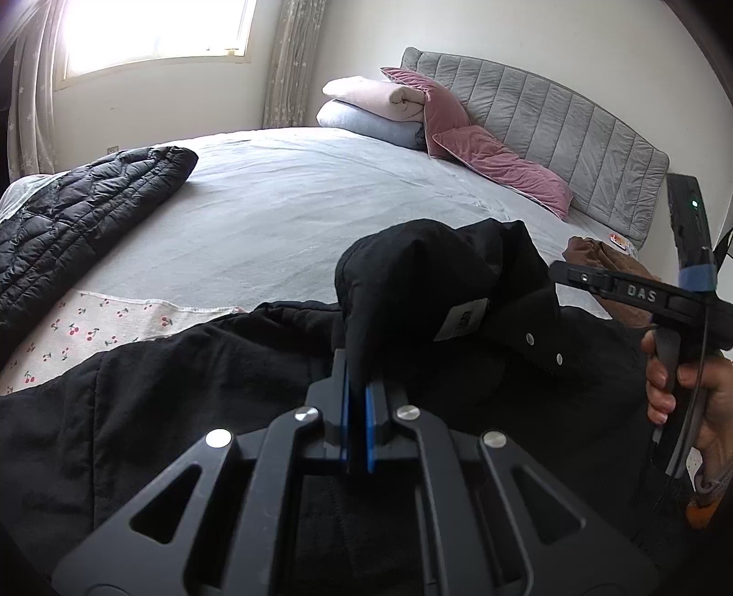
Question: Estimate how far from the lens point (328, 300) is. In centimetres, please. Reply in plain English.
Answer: Point (328, 300) has a depth from the camera of 27.2 cm.

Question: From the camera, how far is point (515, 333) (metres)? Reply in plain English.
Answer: Along the camera's viewing axis, point (515, 333) is 0.208 m out.

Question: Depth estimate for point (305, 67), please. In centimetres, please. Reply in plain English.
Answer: Seen from the camera, point (305, 67) lies at a depth of 171.8 cm.

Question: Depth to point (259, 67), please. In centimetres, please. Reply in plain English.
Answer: In this image, the depth of point (259, 67) is roughly 155.7 cm.

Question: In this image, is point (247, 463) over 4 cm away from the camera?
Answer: yes

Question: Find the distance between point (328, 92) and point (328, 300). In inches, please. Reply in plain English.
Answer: As the crow flies, point (328, 92) to point (328, 300) is 58.5 in.

